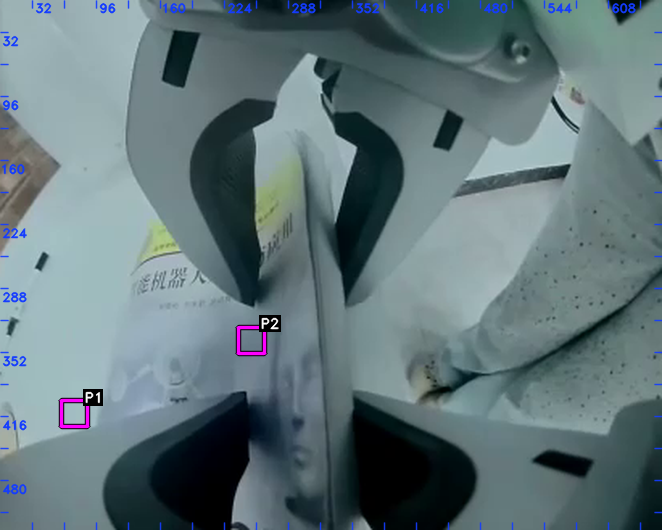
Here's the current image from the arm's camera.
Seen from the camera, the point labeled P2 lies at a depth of 0.103 m.
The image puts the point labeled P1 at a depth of 0.125 m.
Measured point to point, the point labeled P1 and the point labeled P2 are 0.222 m apart.
